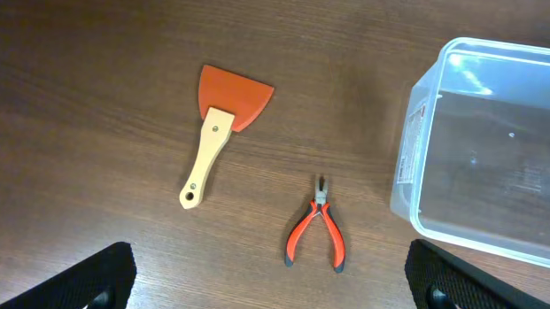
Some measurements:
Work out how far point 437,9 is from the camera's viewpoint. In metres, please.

Somewhere near 0.368m.

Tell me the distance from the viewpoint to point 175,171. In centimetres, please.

I'd say 37.3cm.

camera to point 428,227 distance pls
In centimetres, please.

The camera is 34.2cm from point 428,227.

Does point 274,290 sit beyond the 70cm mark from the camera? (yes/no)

no

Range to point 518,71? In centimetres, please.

About 28.1cm from the camera.

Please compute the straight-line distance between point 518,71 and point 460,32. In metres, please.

~0.110m

